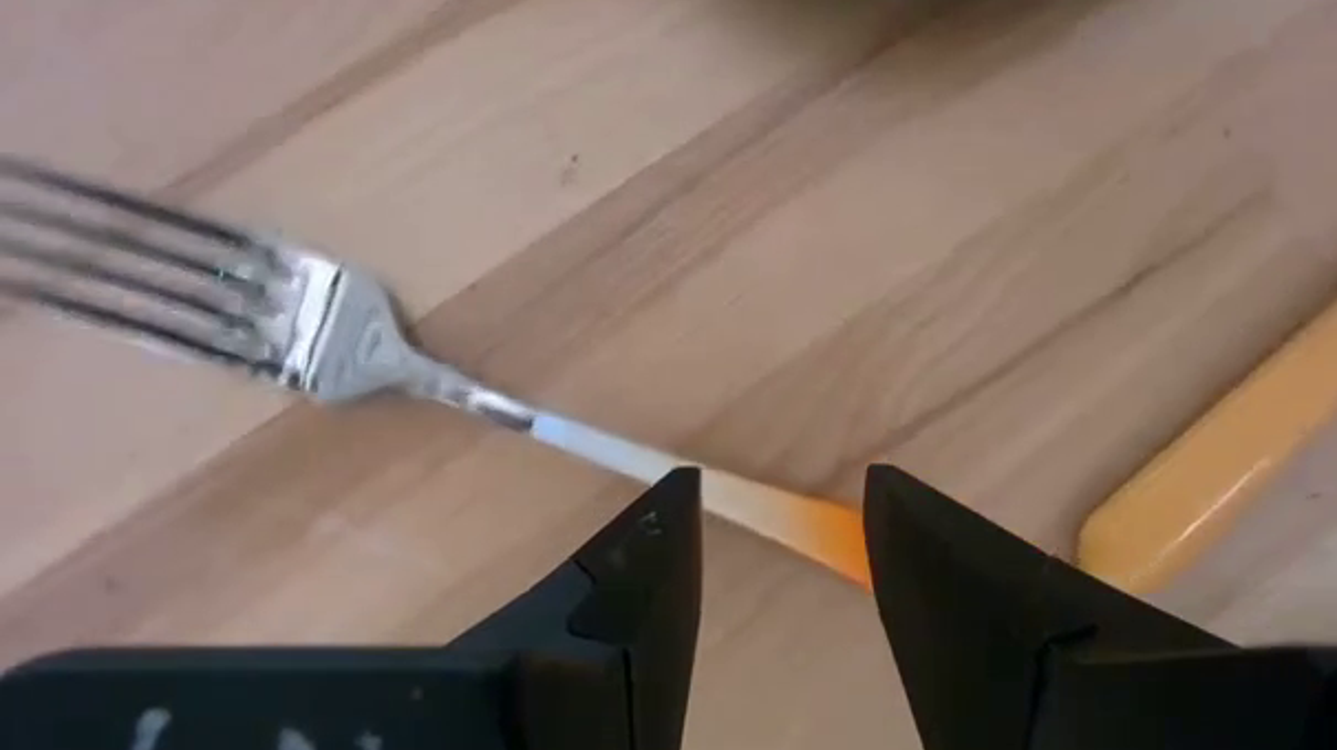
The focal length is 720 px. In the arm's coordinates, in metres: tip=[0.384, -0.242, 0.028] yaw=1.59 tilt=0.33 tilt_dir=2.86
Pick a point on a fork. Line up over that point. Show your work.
Fork: pixel (212, 292)
Going straight down, the gripper lands at: (744, 469)
Error right in the picture ≈ -0.104 m
Error up in the picture ≈ 0.035 m
Picture right, in the arm's axes = (cos(yaw), sin(yaw)) = (cos(1.59), sin(1.59)) = (-0.019, 1.000)
Picture up, in the arm's axes = (-sin(yaw), cos(yaw)) = (-1.000, -0.019)
Move = error right · picture right + error up · picture up = -0.104 · (-0.019, 1.000) + 0.035 · (-1.000, -0.019) = (-0.033, -0.105) m
Goal = tip + move = (0.384, -0.242) + (-0.033, -0.105) = (0.351, -0.347) m
Length of the move = √((-0.033)² + (-0.105)²) = 0.110 m
Lined up already (within 0.02 m)? 0.110 ≥ 0.02, so no
